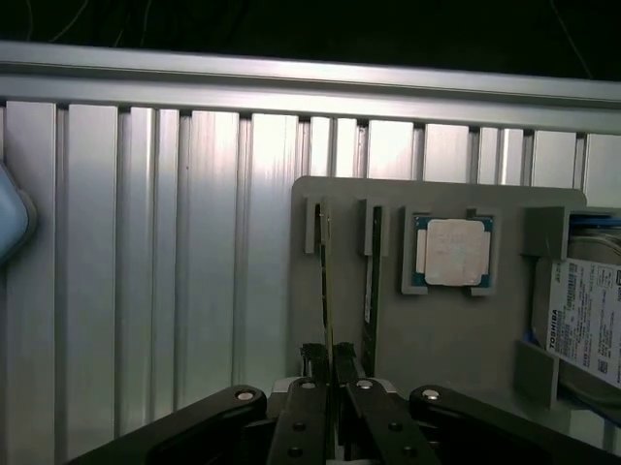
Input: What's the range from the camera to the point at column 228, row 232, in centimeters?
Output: 25.8 centimeters
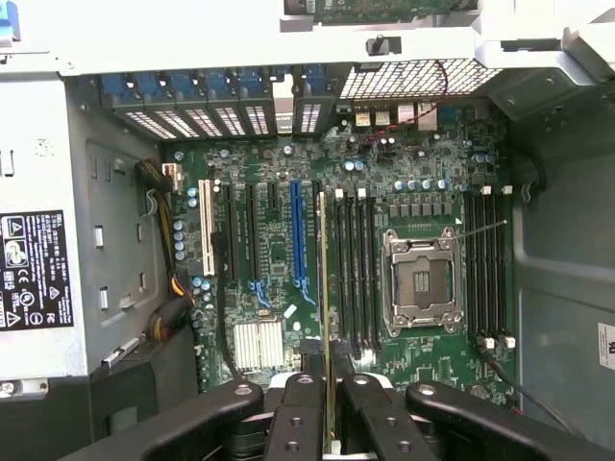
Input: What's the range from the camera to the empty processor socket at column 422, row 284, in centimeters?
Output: 36.1 centimeters
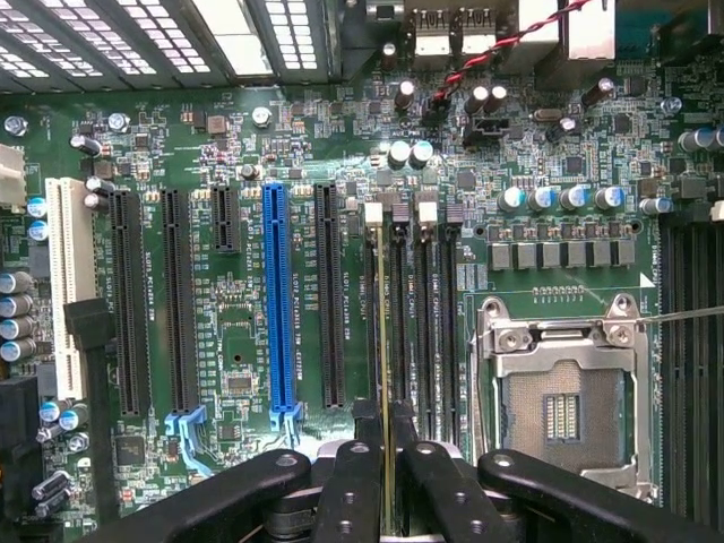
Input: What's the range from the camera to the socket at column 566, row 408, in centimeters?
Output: 18.7 centimeters
